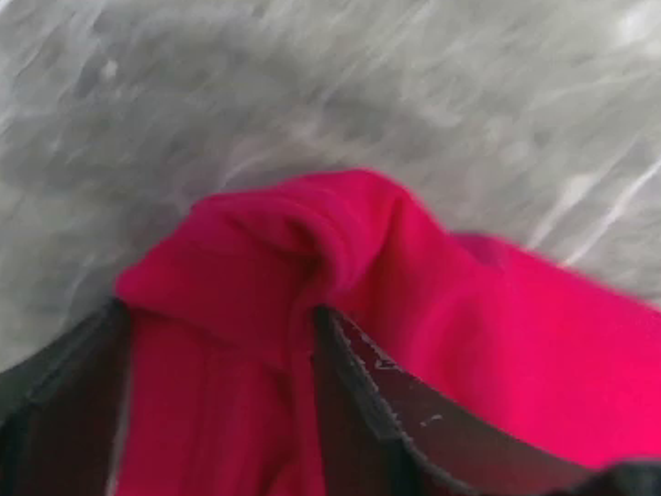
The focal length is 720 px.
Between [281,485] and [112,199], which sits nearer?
[112,199]

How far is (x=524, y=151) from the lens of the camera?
169 millimetres

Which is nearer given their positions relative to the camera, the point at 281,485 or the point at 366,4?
the point at 366,4

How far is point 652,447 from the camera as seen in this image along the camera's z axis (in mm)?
197

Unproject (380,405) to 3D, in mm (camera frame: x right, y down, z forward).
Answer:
(6, 20, 94)

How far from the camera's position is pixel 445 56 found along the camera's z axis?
155 mm

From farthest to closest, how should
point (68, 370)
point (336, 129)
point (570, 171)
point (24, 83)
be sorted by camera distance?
1. point (570, 171)
2. point (336, 129)
3. point (24, 83)
4. point (68, 370)

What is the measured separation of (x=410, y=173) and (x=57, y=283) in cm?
7.9

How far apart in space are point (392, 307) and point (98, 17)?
3.38 inches

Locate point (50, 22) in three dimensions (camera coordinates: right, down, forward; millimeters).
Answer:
(-51, -41, 126)

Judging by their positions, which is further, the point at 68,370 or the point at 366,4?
the point at 366,4

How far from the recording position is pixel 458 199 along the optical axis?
167mm

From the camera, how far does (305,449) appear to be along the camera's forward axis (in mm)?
165

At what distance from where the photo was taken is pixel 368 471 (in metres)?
0.086

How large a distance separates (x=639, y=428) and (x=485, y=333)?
0.058 m

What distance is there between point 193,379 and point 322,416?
37 millimetres

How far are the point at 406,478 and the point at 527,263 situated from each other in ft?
0.377

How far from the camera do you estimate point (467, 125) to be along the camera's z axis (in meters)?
0.162

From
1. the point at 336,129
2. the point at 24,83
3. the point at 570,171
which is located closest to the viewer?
the point at 24,83

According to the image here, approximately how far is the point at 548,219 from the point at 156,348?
96mm

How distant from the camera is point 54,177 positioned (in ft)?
0.443

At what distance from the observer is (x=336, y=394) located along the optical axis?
11.3 centimetres

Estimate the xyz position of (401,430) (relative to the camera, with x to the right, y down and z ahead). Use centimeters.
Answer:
(0.8, 2.1, 8.6)
